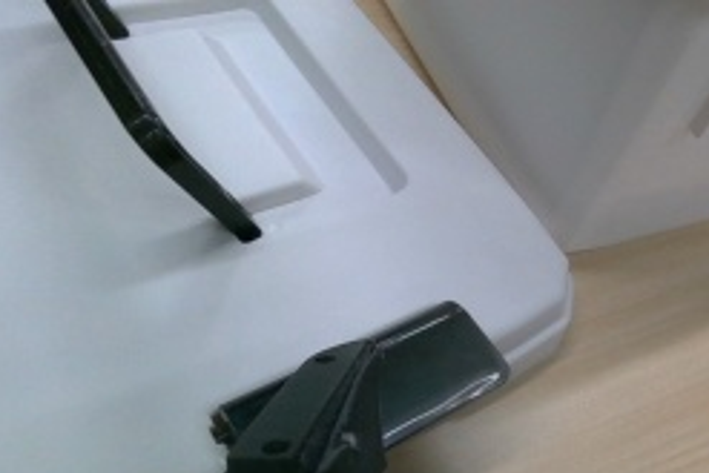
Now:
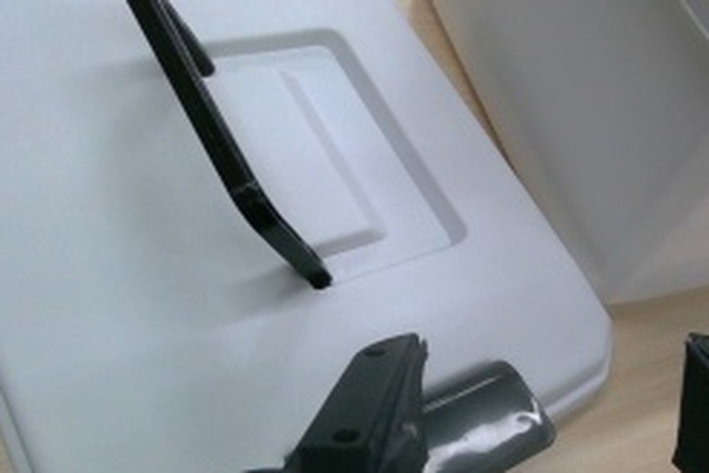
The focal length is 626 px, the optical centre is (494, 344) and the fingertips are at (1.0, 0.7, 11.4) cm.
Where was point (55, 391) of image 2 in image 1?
out of view
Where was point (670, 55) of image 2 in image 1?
out of view
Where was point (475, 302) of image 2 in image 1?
[420, 249]
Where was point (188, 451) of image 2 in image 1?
[101, 416]
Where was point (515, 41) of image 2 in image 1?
out of view
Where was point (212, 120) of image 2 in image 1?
[112, 68]
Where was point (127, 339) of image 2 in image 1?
[32, 303]
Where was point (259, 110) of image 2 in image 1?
[177, 70]
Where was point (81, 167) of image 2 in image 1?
out of view
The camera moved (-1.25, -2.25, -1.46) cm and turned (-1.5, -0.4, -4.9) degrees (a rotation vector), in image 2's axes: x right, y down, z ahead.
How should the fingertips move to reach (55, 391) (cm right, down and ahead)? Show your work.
Match in image 1: out of view, so can't triangulate
Depth by eye ≈ 15.7 cm
Right of the camera = (x - centre x) · depth / focal length = (55 - 494) · 15.7 / 626 = -11.0 cm
Down from the camera = (y - centre y) · depth / focal length = (391 - 344) · 15.7 / 626 = 1.2 cm
Offset = (right, down, depth) - fingertips = (-11.0, 1.2, 15.7) - (1.0, 0.7, 11.4) = (-12.0, 0.5, 4.3) cm
Is that point where the fingertips would close? no
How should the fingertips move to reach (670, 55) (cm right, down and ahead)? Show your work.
Match in image 1: out of view, so can't triangulate
Depth by eye ≈ 17.4 cm
Right of the camera = (x - centre x) · depth / focal length = (670 - 494) · 17.4 / 626 = 4.9 cm
Down from the camera = (y - centre y) · depth / focal length = (55 - 344) · 17.4 / 626 = -8.0 cm
Offset = (right, down, depth) - fingertips = (4.9, -8.0, 17.4) - (1.0, 0.7, 11.4) = (3.9, -8.7, 6.0) cm
Is that point where the fingertips would close? no
